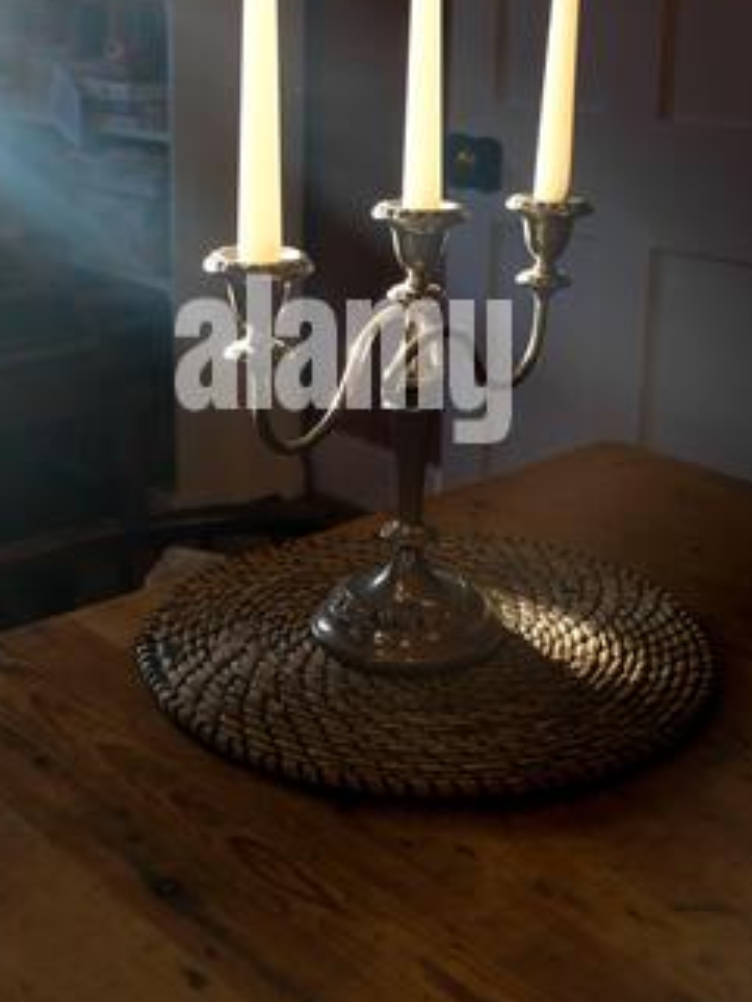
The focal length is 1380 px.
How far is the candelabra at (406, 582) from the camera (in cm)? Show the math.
Edge pixels: (400, 196), (400, 670)
Actual span ~ 34.2 cm
Span in the image = 670 - 196 = 474 px
Distance = focal length * actual span / span in the image = 1380 * 34.2 / 474 = 99.6 cm
